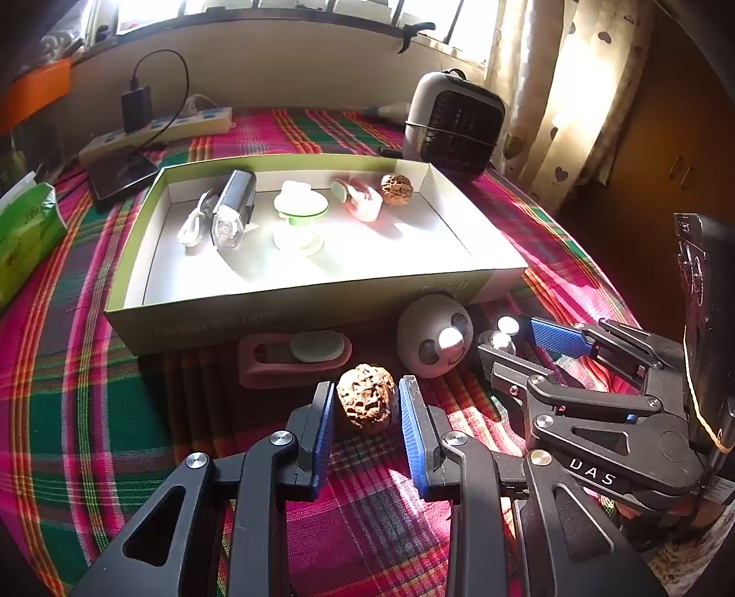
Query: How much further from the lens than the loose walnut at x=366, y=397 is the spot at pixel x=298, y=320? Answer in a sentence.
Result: The depth of the spot at pixel x=298, y=320 minus the depth of the loose walnut at x=366, y=397 comes out to 0.9 inches.
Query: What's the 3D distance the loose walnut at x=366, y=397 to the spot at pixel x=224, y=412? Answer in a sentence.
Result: The distance separating the loose walnut at x=366, y=397 and the spot at pixel x=224, y=412 is roughly 2.5 inches.
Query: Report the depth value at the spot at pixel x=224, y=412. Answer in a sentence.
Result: The spot at pixel x=224, y=412 appears at a camera distance of 4.3 inches.
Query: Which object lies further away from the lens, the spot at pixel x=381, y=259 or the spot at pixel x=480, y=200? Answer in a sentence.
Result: In terms of distance to the camera, between the spot at pixel x=381, y=259 and the spot at pixel x=480, y=200 the larger belongs to the spot at pixel x=480, y=200.
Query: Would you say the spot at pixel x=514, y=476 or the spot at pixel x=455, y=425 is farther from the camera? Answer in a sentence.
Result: Looking at the spot at pixel x=514, y=476 and the spot at pixel x=455, y=425, the one further back is the spot at pixel x=455, y=425.
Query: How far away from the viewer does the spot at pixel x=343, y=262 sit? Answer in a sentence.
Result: Measured from the camera, the spot at pixel x=343, y=262 is 7.1 inches away.
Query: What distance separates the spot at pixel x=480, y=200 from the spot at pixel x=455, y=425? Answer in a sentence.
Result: The Euclidean distance from the spot at pixel x=480, y=200 to the spot at pixel x=455, y=425 measures 11.1 inches.
